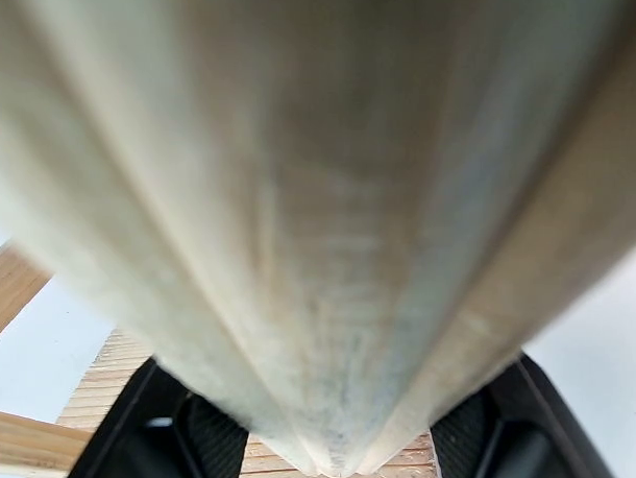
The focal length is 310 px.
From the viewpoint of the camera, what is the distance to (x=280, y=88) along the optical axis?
0.04 m

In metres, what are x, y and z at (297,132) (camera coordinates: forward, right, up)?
(0.041, -0.002, 0.013)

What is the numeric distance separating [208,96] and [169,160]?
0.40 inches

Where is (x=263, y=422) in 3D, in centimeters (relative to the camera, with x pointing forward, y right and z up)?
(6.6, -1.2, -3.9)

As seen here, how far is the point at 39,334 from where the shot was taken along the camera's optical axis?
10.97 inches

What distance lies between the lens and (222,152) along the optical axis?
4.3cm

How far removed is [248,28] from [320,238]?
2.6 centimetres

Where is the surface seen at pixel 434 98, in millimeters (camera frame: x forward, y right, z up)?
(39, 14, 17)

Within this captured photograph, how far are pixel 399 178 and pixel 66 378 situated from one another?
300 millimetres

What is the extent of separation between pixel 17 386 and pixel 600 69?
14.02 inches

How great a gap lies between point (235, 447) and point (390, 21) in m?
0.08

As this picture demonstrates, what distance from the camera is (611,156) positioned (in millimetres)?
40

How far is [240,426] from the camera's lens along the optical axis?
0.07 m

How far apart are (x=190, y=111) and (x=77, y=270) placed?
0.03m

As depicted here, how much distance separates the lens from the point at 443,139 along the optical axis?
0.133 feet

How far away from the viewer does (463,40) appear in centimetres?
3.7

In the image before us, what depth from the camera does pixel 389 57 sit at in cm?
3.8

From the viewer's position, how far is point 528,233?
4.5cm
